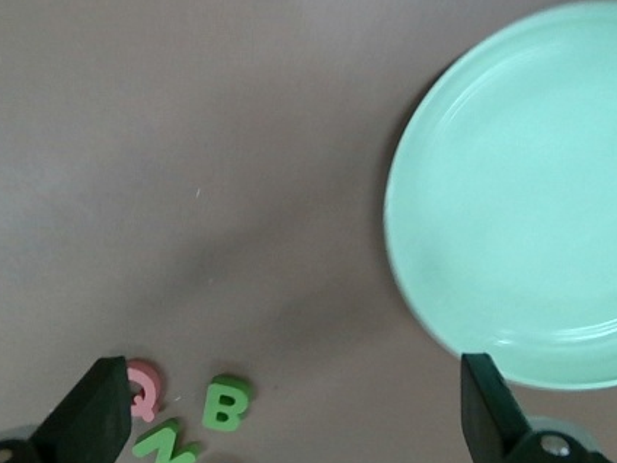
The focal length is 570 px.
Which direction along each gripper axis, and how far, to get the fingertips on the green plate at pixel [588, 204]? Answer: 148 millimeters to the right, 20 millimeters up, 135 millimeters forward
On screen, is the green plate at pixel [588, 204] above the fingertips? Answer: yes
